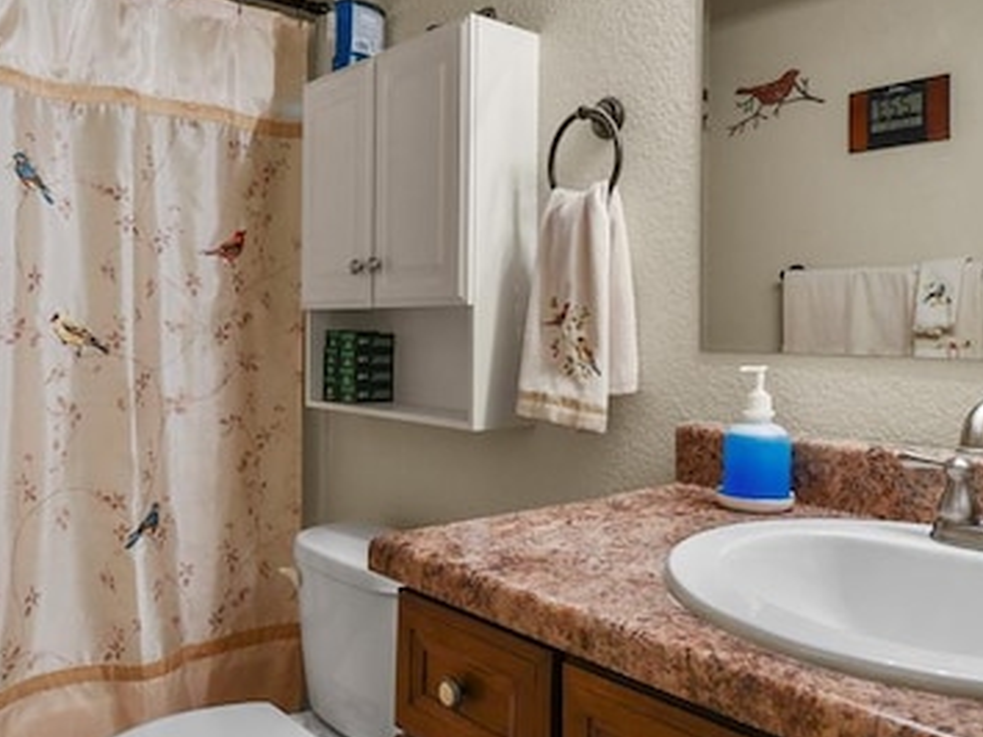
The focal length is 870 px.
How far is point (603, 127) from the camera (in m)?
1.42
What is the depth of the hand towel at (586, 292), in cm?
134.9
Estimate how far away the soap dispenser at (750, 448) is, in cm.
108.0
